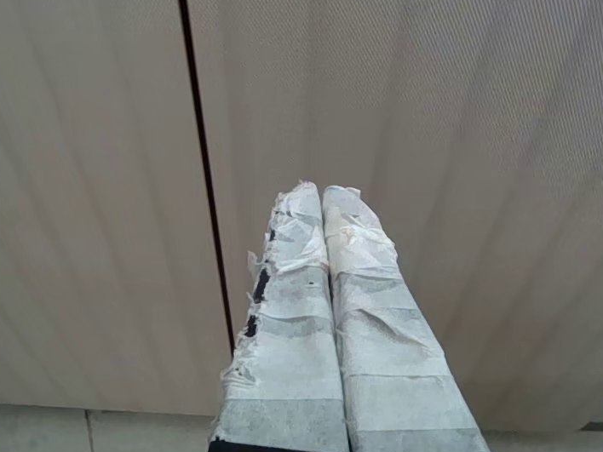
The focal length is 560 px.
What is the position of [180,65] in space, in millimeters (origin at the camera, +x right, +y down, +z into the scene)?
(-66, -87, 298)

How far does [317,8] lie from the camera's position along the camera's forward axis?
272 mm

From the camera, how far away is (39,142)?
13.49 inches

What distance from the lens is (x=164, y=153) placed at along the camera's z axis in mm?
347

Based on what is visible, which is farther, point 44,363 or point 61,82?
point 44,363

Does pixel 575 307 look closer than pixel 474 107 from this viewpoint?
No

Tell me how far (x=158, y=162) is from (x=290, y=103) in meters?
0.098

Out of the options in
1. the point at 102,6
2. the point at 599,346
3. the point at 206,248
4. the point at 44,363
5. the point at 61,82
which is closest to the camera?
the point at 102,6

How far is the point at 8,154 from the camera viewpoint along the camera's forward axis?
0.351 m

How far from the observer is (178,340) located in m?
0.537

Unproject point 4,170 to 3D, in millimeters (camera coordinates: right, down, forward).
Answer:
(-201, -38, 362)

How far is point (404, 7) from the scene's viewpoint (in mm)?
271

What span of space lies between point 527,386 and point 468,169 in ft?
1.116

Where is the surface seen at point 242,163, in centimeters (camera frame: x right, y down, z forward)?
(-3.8, -4.0, 35.2)

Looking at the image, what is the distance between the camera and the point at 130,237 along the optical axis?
414mm

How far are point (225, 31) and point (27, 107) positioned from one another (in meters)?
0.134

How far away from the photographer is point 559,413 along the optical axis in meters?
0.638

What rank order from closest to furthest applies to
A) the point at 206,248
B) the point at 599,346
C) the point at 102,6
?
1. the point at 102,6
2. the point at 206,248
3. the point at 599,346

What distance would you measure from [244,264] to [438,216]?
15.3 cm

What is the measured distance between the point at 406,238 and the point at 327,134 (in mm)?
115

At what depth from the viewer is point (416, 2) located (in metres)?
0.269

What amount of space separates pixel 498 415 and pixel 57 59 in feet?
1.970

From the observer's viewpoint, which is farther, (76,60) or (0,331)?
(0,331)
